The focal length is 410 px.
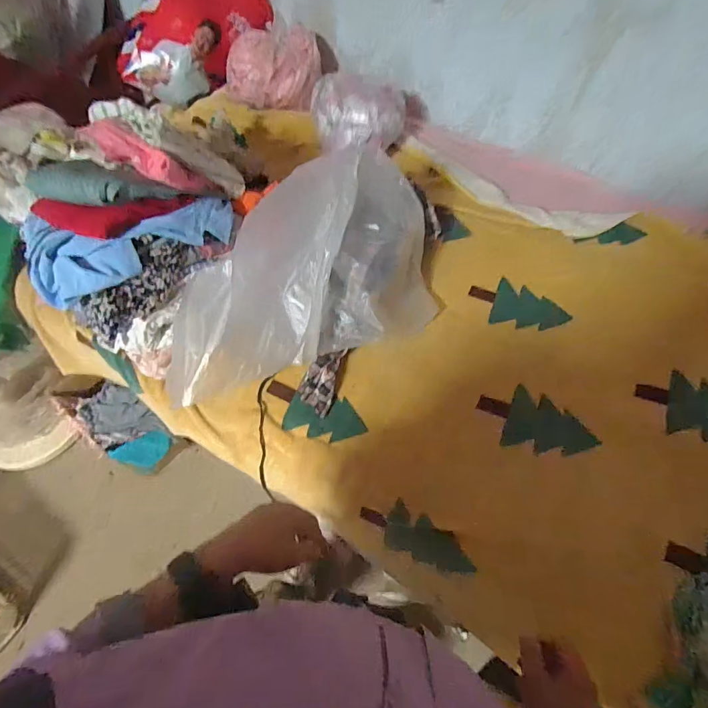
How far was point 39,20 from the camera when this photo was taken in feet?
4.20

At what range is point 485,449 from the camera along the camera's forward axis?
2.519 ft

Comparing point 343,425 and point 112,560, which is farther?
point 112,560

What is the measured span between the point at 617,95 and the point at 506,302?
0.53m

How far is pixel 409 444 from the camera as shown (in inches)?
30.64

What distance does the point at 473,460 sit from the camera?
76.9cm

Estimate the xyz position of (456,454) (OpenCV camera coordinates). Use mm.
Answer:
(192, 194, 776)

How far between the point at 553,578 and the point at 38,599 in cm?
144.0

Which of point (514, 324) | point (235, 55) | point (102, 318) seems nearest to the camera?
point (102, 318)

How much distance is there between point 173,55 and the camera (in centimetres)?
120.1

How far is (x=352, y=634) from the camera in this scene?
244 millimetres

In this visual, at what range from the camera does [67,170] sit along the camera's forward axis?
648 millimetres

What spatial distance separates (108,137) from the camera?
68.4 cm

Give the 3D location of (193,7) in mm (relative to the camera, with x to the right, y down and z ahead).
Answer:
(-450, -957, 1160)

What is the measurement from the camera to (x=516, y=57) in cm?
103.7

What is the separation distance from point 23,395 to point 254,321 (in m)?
1.32

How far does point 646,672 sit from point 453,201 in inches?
37.45

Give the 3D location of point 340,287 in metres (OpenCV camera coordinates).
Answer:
(-0.026, -0.122, 0.777)

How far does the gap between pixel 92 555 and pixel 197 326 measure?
1.06 m

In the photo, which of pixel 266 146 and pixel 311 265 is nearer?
pixel 311 265

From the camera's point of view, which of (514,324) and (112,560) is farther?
(112,560)

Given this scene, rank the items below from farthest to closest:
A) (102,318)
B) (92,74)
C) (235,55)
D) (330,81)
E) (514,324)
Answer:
1. (92,74)
2. (235,55)
3. (330,81)
4. (514,324)
5. (102,318)

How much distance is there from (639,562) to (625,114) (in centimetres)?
93.6
